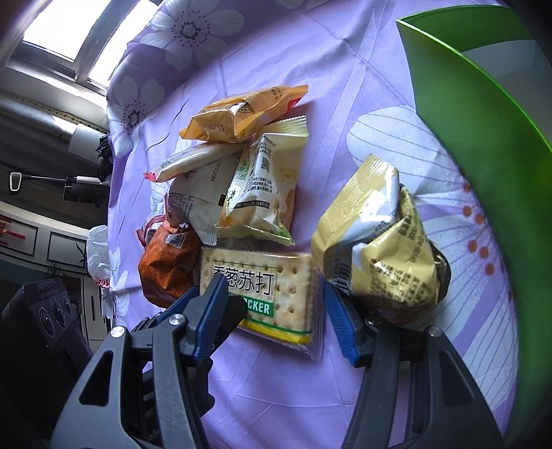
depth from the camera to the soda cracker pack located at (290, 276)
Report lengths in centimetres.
11.5 cm
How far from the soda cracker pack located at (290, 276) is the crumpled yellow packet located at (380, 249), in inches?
2.6 in
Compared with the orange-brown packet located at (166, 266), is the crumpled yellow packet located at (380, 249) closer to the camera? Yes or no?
yes
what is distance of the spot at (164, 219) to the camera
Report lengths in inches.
9.0 in
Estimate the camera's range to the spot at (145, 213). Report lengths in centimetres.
28.7 cm
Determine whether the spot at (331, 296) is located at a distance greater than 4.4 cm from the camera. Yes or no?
yes
